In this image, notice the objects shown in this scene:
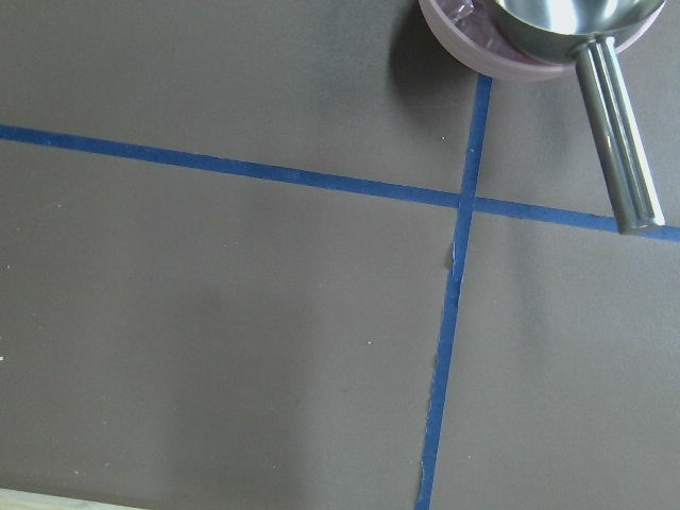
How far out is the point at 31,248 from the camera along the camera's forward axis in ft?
1.09

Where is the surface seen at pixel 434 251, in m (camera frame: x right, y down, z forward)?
(0.063, -0.001, 0.335)

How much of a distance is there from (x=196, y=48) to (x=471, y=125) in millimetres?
197

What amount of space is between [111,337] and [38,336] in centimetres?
4.9

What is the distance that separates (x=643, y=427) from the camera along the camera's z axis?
0.33 meters

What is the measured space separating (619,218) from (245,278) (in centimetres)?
22.4

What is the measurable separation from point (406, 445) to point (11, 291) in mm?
287

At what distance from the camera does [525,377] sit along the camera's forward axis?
0.33m

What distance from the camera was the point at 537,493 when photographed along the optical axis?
0.33 m

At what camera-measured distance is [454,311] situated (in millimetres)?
334

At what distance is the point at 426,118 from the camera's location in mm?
338

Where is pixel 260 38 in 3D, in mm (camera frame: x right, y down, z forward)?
(-56, -148, 339)

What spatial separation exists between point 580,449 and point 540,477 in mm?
33

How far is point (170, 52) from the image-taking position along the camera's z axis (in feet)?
1.11

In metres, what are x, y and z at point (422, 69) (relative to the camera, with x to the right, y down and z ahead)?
(0.056, -0.127, 0.339)

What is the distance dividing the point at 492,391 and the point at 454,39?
0.23 m

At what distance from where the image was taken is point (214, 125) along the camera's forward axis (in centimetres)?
33.7

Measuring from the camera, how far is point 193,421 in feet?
1.08
